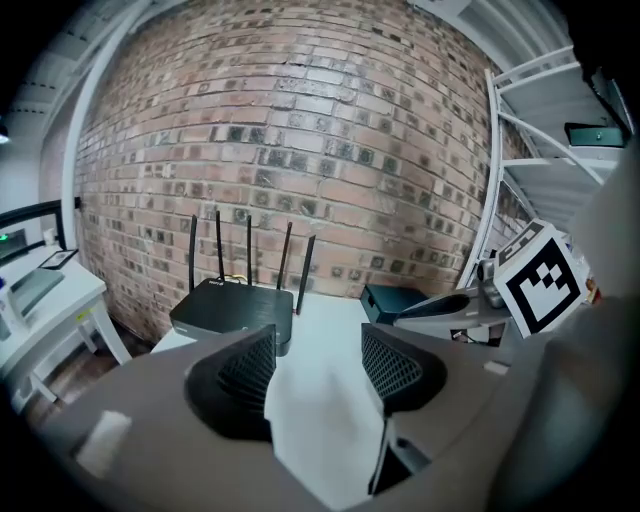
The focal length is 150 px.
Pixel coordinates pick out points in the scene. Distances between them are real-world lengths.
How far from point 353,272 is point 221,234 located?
1.441 ft

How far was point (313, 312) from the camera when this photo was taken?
40.5 centimetres

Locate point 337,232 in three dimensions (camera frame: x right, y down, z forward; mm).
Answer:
(52, -61, 443)

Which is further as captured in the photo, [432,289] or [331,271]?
[432,289]

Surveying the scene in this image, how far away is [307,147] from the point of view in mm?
365

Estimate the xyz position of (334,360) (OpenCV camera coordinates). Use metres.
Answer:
(0.029, 0.220, 0.270)

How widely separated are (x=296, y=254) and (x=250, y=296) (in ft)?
0.597

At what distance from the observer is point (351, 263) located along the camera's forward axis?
47.6 cm

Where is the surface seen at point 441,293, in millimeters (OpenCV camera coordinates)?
(531, 177, 546)

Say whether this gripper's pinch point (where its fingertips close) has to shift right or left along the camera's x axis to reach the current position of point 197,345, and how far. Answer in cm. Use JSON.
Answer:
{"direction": "left", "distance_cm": 5.9}

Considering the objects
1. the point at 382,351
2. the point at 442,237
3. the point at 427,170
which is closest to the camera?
the point at 382,351

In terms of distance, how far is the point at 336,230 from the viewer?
1.448 feet

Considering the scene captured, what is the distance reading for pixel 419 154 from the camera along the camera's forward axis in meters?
0.380

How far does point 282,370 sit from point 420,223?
556 millimetres

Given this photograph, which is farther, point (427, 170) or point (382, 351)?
point (427, 170)

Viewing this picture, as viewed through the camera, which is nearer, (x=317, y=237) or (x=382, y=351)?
(x=382, y=351)

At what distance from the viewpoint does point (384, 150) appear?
0.376 m

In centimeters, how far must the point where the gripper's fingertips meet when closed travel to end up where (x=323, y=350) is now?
23.8

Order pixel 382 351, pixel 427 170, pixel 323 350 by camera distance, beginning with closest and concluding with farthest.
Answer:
pixel 382 351 → pixel 323 350 → pixel 427 170

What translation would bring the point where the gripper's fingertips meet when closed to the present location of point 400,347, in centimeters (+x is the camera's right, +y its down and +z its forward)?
(2.9, -1.0, -5.2)

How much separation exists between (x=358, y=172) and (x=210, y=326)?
1.664 ft

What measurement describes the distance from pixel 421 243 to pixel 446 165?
296 mm

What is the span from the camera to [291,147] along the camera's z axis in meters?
0.363

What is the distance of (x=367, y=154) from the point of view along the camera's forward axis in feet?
1.242

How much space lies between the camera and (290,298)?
369 mm

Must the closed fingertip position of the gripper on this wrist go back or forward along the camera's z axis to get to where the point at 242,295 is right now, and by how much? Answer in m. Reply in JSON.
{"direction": "forward", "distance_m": 0.223}

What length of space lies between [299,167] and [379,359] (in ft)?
1.437
